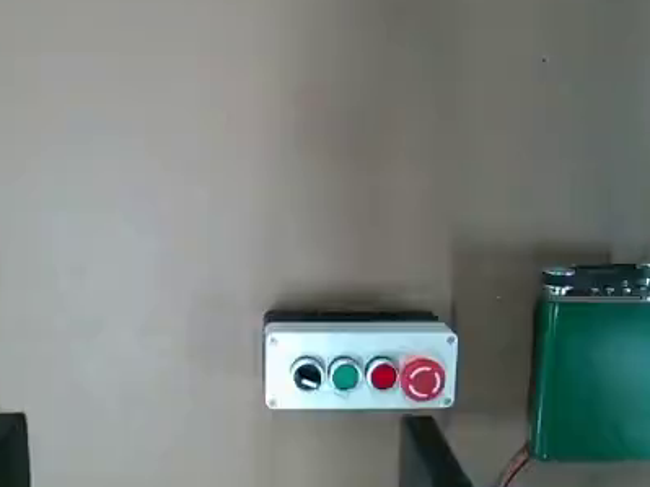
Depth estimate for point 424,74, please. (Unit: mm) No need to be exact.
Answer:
598 mm
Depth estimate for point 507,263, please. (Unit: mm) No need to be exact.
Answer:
643 mm
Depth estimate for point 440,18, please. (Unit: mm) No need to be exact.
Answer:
590 mm
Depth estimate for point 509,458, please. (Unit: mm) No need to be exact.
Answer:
683 mm
